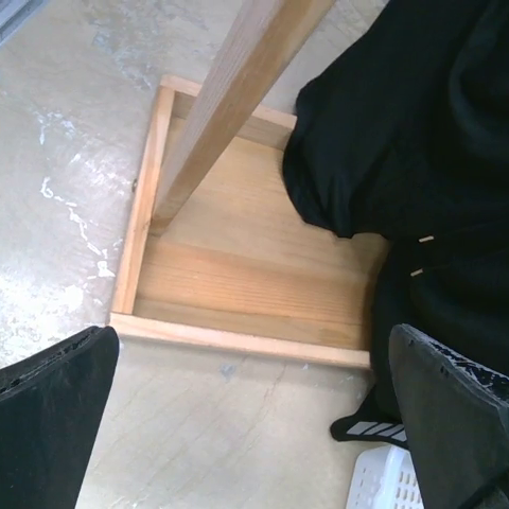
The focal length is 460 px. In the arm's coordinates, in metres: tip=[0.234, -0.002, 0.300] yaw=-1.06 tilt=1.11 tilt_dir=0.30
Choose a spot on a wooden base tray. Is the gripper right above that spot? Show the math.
Wooden base tray: at (244, 283)
Spot straight below the gripper: (133, 355)
Offset right in the image ≈ 0.103 m
Offset up in the image ≈ 0.073 m
Image right, in the arm's axes = (cos(yaw), sin(yaw)) = (cos(-1.06), sin(-1.06)) = (0.489, -0.872)
Image up, in the arm's axes = (-sin(yaw), cos(yaw)) = (0.872, 0.489)
Move = offset right · image right + offset up · image up = 0.103 · (0.489, -0.872) + 0.073 · (0.872, 0.489) = (0.114, -0.054) m
Goal = tip + move = (0.234, -0.002) + (0.114, -0.054) = (0.348, -0.056) m
Length of the move = √(0.114² + (-0.054)²) = 0.126 m
Lined up (within 0.02 m)? 0.126 ≥ 0.02, so no
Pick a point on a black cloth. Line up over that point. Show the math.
Black cloth: at (507, 129)
Spot straight below the gripper: (133, 355)
Offset right in the image ≈ 0.214 m
Offset up in the image ≈ 0.155 m
Image right, in the arm's axes = (cos(yaw), sin(yaw)) = (cos(-1.06), sin(-1.06)) = (0.489, -0.872)
Image up, in the arm's axes = (-sin(yaw), cos(yaw)) = (0.872, 0.489)
Move = offset right · image right + offset up · image up = 0.214 · (0.489, -0.872) + 0.155 · (0.872, 0.489) = (0.240, -0.111) m
Goal = tip + move = (0.234, -0.002) + (0.240, -0.111) = (0.474, -0.113) m
Length of the move = √(0.240² + (-0.111)²) = 0.264 m
Lined up already (within 0.02 m)? 0.264 ≥ 0.02, so no
